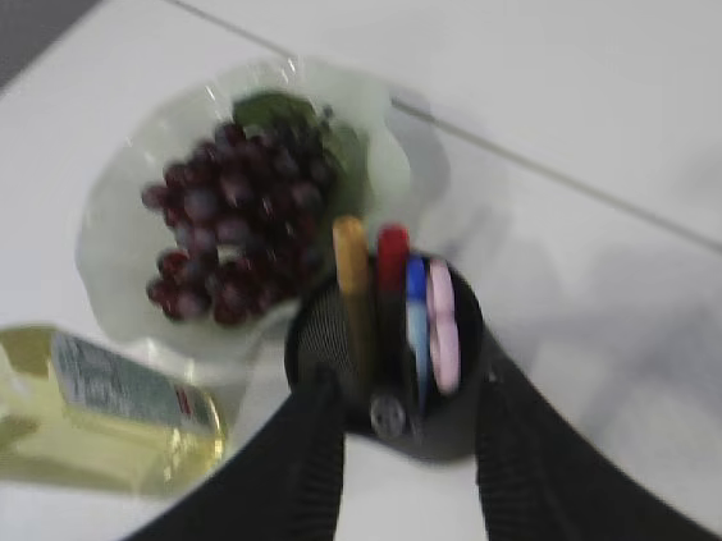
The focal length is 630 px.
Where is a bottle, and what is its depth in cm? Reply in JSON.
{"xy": [92, 420], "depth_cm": 27.4}
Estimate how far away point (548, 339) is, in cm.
33.3
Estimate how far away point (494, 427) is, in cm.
10.0
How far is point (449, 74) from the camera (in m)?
0.452
